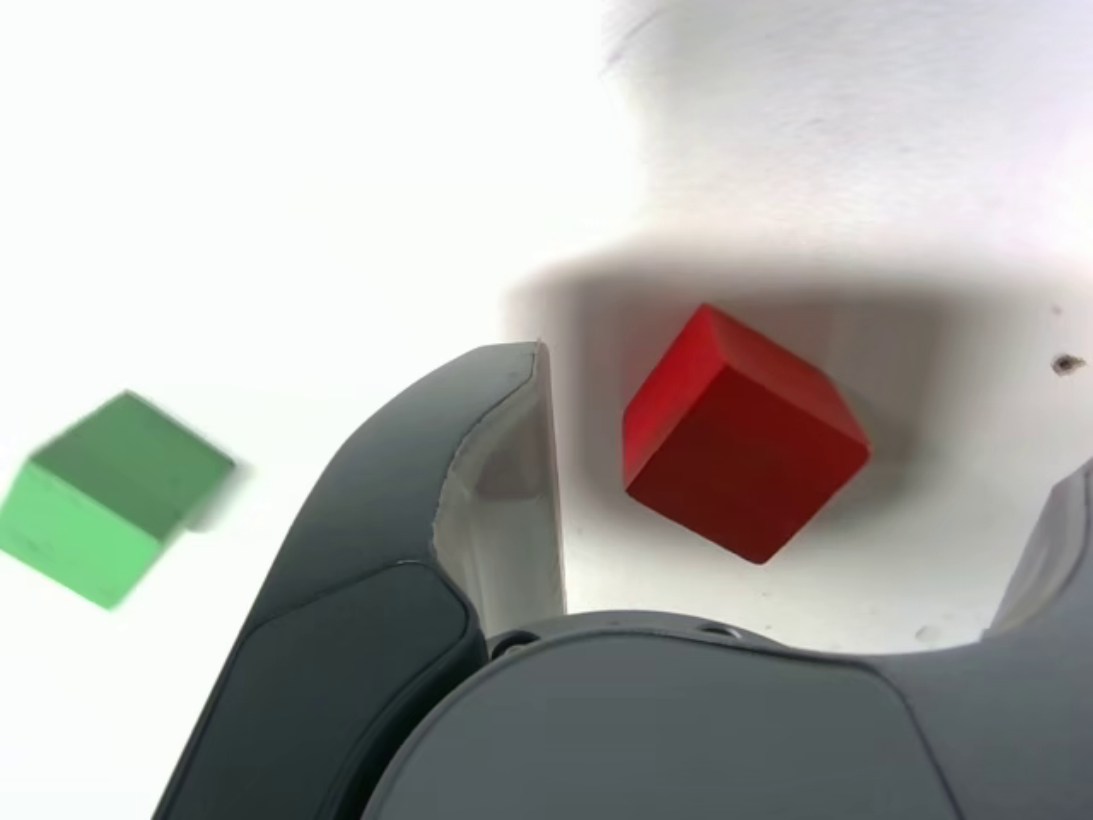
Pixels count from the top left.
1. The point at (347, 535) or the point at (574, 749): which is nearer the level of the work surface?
the point at (347, 535)
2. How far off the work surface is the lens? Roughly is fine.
about 17 centimetres
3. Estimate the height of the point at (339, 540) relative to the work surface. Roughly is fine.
about 11 centimetres
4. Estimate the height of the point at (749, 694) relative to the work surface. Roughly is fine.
about 13 centimetres
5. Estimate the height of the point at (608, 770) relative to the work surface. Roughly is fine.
about 14 centimetres
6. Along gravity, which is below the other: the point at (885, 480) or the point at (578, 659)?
the point at (885, 480)
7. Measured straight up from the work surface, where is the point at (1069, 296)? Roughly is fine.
about 0 centimetres
